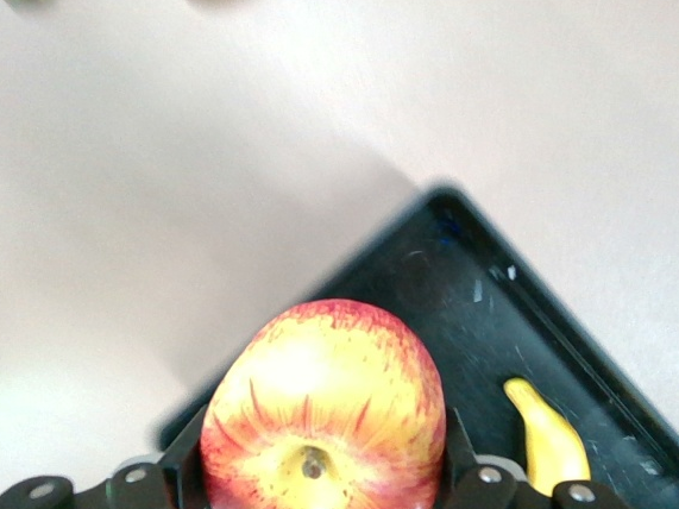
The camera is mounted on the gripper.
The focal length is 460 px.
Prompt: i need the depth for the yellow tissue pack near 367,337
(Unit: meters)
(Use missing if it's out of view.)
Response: missing

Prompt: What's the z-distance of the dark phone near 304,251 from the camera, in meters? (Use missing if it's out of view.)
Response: missing

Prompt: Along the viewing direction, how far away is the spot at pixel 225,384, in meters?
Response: 0.122m

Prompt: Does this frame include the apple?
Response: yes

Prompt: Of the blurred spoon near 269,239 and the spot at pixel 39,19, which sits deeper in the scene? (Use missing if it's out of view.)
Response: missing

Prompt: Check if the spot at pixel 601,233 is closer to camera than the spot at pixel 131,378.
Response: yes

